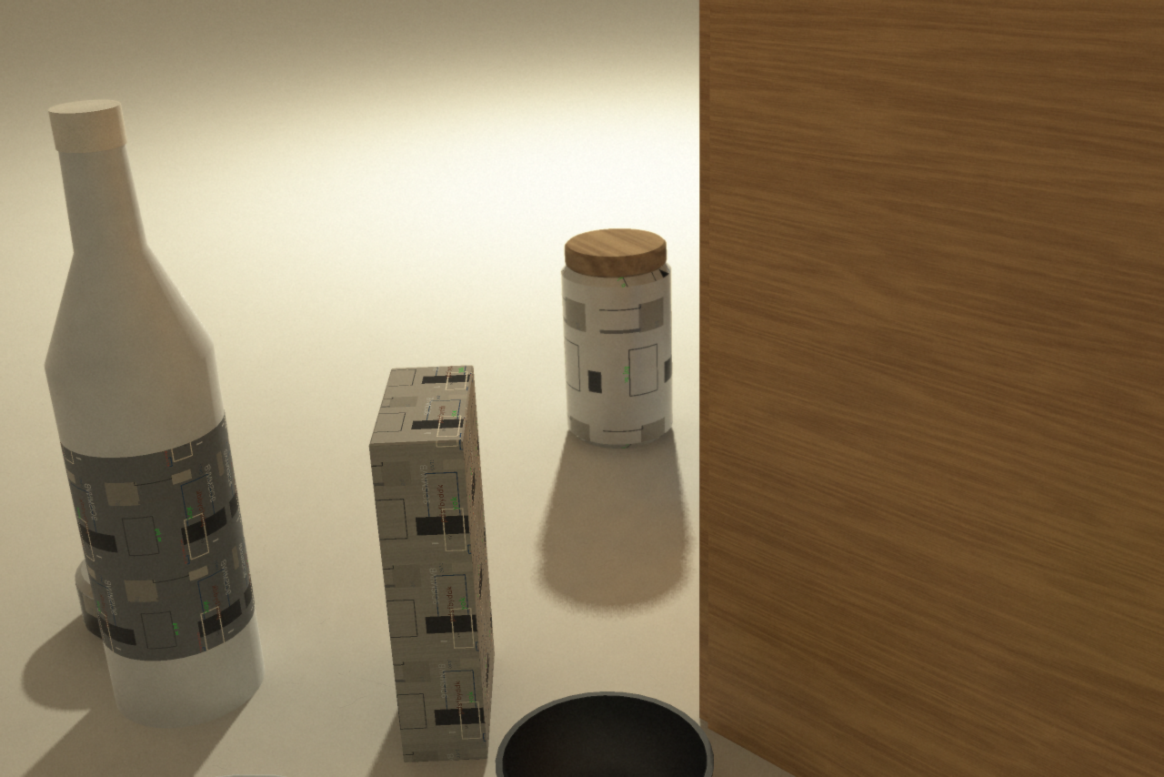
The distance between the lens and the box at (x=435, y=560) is 57.5 cm.
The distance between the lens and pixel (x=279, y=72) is 248.1 cm.
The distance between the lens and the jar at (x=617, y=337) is 88.4 cm.
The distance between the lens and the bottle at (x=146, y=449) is 59.1 cm.
